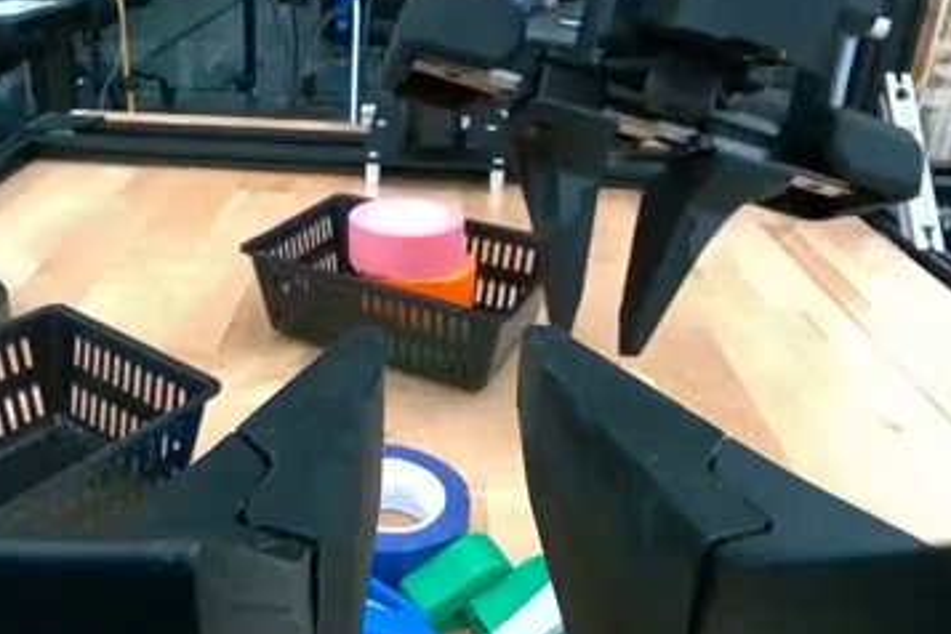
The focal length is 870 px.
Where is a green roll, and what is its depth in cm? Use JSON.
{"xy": [456, 576], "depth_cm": 29.9}
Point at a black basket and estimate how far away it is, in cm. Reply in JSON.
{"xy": [451, 342], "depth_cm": 43.2}
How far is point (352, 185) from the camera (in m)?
0.76
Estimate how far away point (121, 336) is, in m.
0.38
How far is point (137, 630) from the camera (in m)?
0.04
